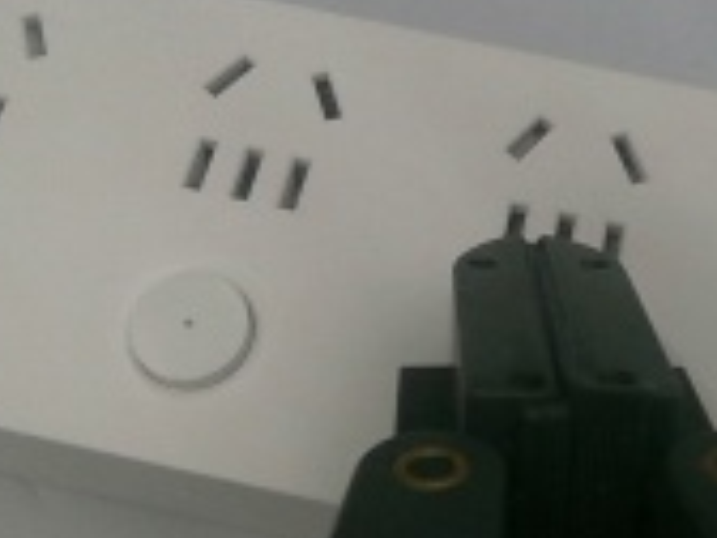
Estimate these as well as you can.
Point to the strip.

(168, 177)

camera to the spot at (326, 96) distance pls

about 13 centimetres

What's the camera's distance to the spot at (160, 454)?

about 11 centimetres

